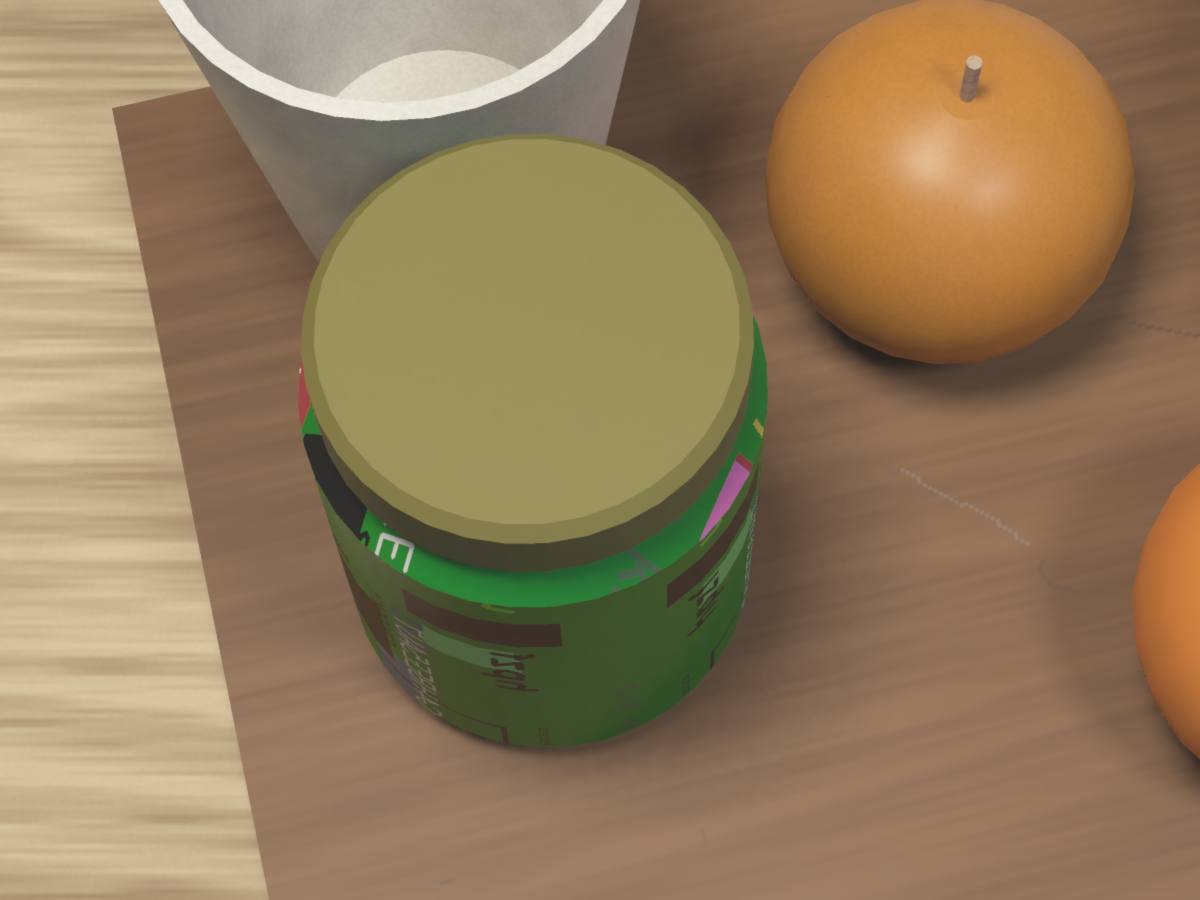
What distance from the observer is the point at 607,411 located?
0.346 meters

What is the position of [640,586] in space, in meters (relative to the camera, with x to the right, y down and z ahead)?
(0.006, 0.019, 0.359)

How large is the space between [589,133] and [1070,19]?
11.6cm

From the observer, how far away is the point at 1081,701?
0.429 metres

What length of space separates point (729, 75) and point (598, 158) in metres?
0.122

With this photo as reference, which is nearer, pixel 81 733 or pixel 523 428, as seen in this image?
pixel 523 428

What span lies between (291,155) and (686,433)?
90 mm

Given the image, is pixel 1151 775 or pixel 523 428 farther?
pixel 1151 775

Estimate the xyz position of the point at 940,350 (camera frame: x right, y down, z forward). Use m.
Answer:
(0.057, -0.017, 0.425)

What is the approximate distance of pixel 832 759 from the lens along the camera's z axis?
0.426 metres

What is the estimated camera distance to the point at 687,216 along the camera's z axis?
357 millimetres

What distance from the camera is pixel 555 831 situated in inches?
16.62

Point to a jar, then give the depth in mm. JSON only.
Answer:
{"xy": [537, 434], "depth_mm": 345}

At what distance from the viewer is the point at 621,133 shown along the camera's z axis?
1.551ft

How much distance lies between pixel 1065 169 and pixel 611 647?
0.108m

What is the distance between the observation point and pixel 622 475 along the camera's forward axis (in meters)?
0.342

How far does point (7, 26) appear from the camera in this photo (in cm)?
48.5

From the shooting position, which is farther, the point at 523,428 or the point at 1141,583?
the point at 1141,583
